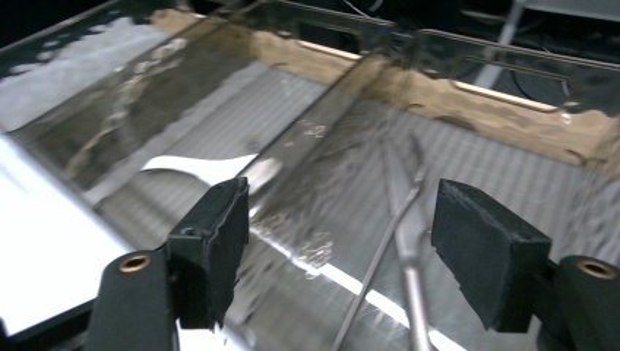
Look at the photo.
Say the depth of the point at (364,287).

The z-distance from the camera to the point at (364,287) is 8.1 inches.

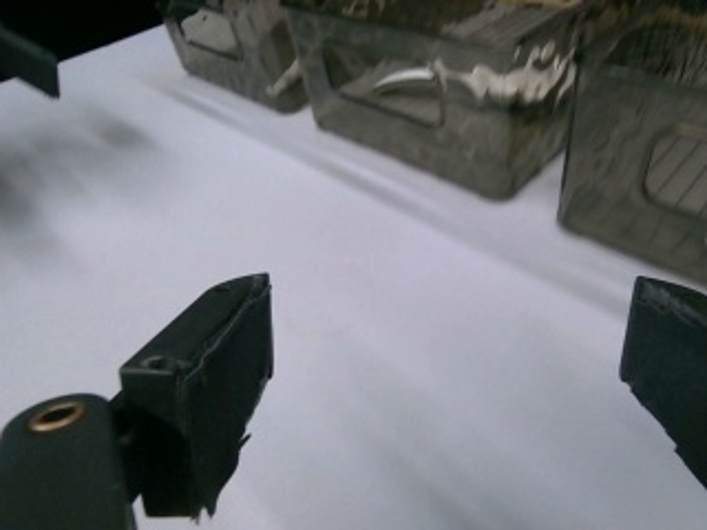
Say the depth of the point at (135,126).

The z-distance from the camera to the point at (135,126) is 14.5 inches.

